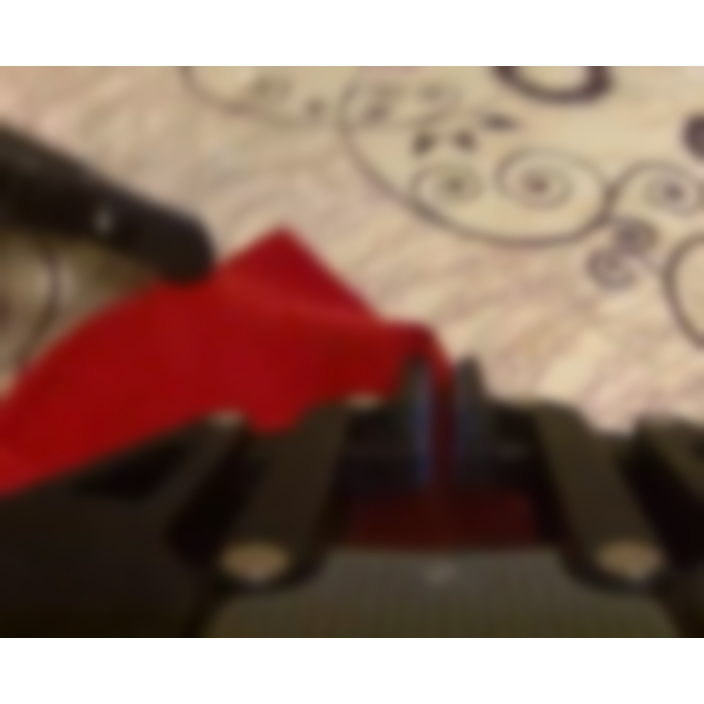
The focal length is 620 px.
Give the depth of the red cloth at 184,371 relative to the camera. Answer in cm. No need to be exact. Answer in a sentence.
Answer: The camera is 18 centimetres from the red cloth at 184,371.
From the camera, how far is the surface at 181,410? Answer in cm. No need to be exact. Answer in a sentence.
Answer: I'd estimate 17 centimetres.
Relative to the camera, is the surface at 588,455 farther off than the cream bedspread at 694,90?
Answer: No
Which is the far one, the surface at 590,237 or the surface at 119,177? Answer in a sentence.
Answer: The more distant is the surface at 119,177.
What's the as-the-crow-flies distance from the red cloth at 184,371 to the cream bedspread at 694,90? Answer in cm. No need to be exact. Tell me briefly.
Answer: Around 30 centimetres.
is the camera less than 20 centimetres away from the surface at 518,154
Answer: No
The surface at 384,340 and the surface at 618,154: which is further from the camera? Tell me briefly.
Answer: The surface at 618,154, I'd say.
